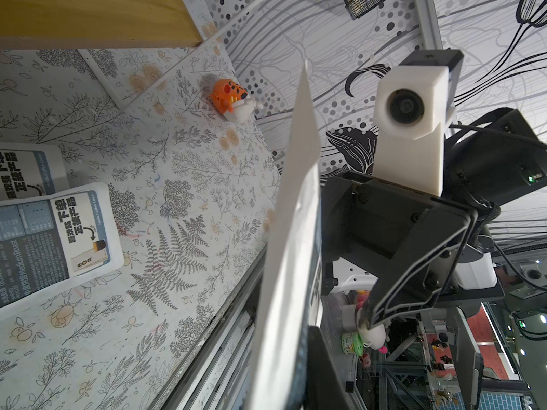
Nearer to camera: the spot at pixel x=177, y=193, or the spot at pixel x=539, y=78?
spot at pixel x=177, y=193
Is it the spot at pixel x=383, y=308 or the spot at pixel x=244, y=59 that's farther from the camera?
spot at pixel x=244, y=59
the spot at pixel x=51, y=192 vs the spot at pixel x=176, y=262, which is further away
spot at pixel x=176, y=262
Tell me how far into the scene the spot at pixel x=322, y=48 sits, measured from the camera. [mm] Leave out the unit.
591
Let me check the distance from the spot at pixel x=176, y=262 to the spot at pixel x=383, y=308. [mm] Leave out the unit.
318
